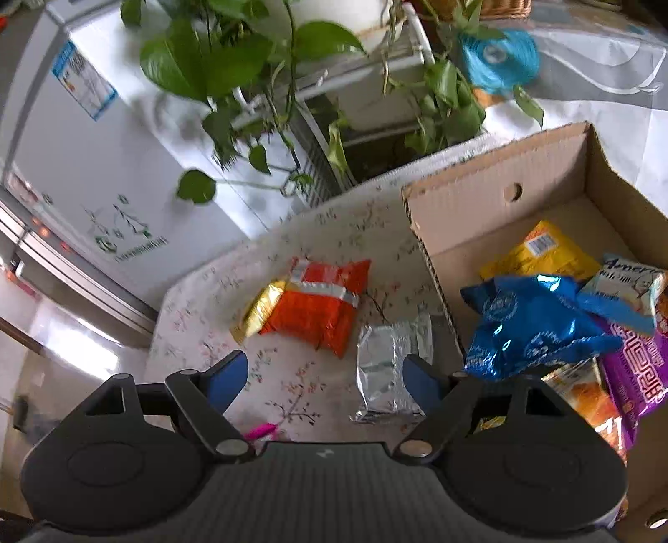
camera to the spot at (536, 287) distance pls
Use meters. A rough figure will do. 0.14 m.
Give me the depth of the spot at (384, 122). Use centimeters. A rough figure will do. 53 cm.
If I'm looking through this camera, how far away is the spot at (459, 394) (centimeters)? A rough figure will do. 8 cm.
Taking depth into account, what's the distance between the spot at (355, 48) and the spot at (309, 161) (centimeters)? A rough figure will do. 42 cm.
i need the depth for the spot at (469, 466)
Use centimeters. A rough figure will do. 5 cm.
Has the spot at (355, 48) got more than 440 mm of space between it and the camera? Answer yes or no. No.
